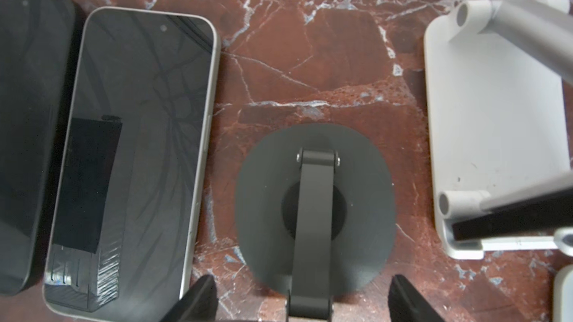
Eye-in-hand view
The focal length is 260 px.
**How wide does the phone near column 127, row 206 measure in metres? Roughly is fine. Answer in JSON.**
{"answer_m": 0.07}

**camera to the phone near column 127, row 206 distance pls
[metres] Roughly is fine. Answer in JSON.**
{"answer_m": 0.13}

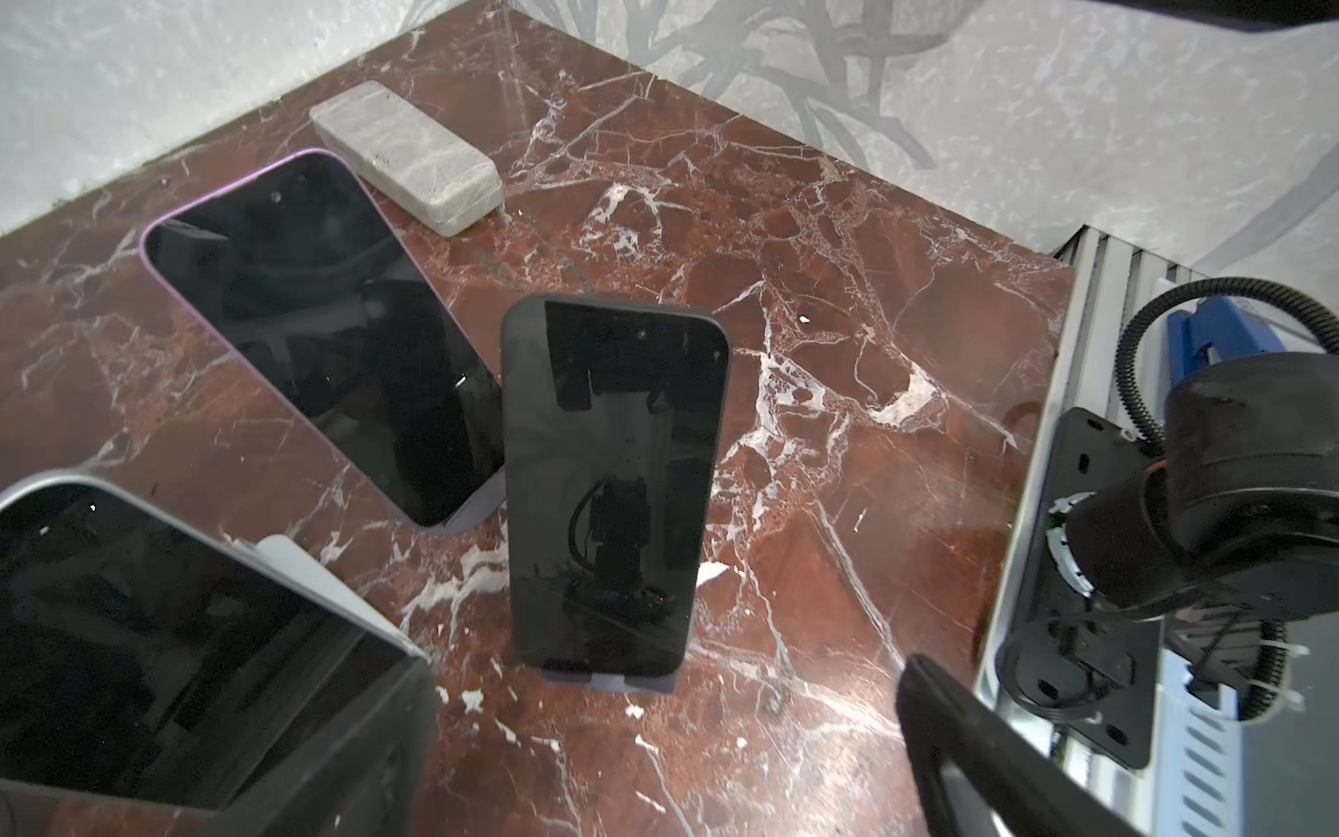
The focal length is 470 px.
**How wide does the dark phone near column 616, row 373 measure in metres? Roughly is fine. Answer in JSON.**
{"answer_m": 0.07}

**camera to the purple-edged phone near column 286, row 259 distance pls
[metres] Roughly is fine. Answer in JSON.**
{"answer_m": 0.17}

